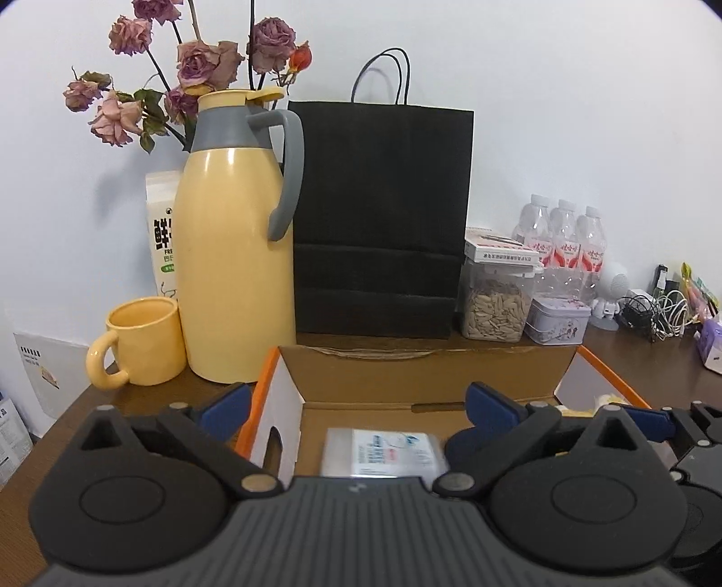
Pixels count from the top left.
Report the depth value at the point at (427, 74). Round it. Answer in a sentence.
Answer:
It's 46 cm away.
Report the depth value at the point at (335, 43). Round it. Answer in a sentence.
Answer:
That's 44 cm.
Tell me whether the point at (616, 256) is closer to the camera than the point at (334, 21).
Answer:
No.
